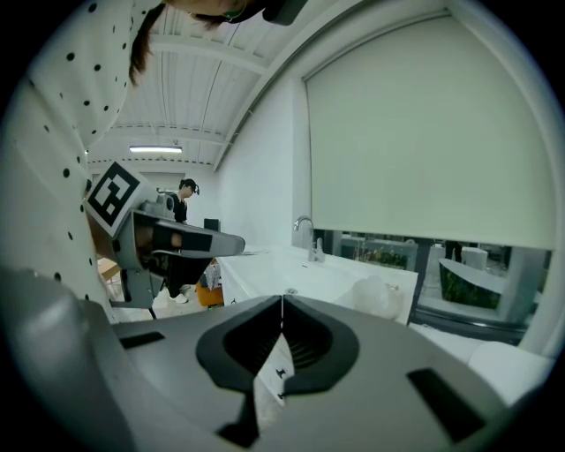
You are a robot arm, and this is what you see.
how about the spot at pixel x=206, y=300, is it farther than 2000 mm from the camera no
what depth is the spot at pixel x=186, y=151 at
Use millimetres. 2718 mm.
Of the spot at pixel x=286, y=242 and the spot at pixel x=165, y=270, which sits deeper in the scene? The spot at pixel x=286, y=242, it's more distant.
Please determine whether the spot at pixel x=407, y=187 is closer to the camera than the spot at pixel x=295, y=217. yes
